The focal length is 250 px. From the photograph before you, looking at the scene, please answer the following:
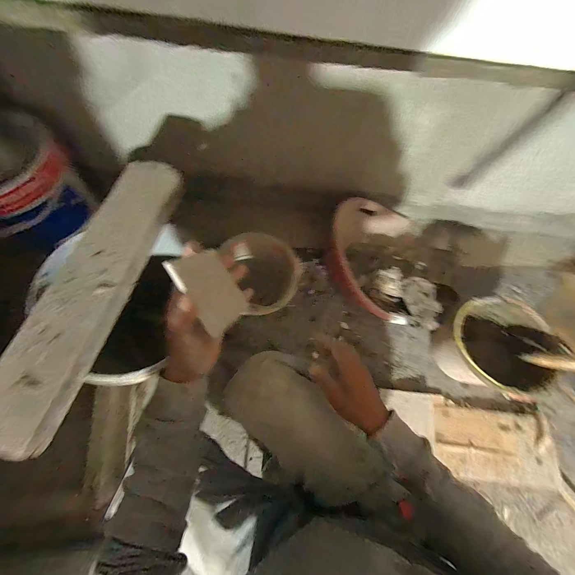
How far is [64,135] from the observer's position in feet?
2.129

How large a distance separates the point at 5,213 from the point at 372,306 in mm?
969

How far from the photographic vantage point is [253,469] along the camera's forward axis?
0.676m

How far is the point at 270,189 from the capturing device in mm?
980

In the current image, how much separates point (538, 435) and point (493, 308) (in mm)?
380

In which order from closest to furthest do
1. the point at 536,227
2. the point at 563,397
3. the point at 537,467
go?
the point at 537,467
the point at 563,397
the point at 536,227

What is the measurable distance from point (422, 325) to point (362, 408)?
0.534m

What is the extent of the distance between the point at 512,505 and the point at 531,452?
15.2 centimetres

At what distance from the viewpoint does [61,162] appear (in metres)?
0.656

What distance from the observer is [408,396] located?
76.7cm

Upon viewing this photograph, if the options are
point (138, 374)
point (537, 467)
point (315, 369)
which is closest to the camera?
point (315, 369)

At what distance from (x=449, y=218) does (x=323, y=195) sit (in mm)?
495

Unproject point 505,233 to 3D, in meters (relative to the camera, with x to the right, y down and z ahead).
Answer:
(0.846, -0.208, 0.981)

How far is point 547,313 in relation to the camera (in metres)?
0.976

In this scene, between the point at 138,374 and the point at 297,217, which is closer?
the point at 138,374

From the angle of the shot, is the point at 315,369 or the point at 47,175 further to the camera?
the point at 47,175

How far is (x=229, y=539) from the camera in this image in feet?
1.373

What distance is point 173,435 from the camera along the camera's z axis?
31.7cm

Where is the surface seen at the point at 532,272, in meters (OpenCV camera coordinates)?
(0.987, -0.061, 1.020)

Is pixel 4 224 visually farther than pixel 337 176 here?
No

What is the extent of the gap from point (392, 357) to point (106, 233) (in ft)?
2.682

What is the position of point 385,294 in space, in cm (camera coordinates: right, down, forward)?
(31.7, 2.2, 81.7)

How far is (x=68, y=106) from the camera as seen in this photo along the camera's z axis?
0.632m
